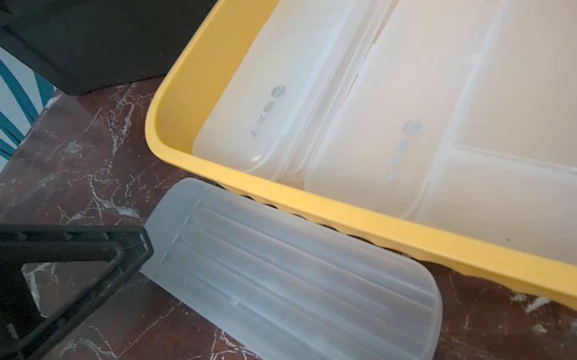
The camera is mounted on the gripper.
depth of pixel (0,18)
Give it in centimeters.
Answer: 38.3
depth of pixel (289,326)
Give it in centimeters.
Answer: 17.1
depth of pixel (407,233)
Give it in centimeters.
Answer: 10.9
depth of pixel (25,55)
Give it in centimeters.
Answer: 44.7
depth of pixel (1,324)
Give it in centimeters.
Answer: 13.7
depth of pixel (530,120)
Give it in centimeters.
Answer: 15.1
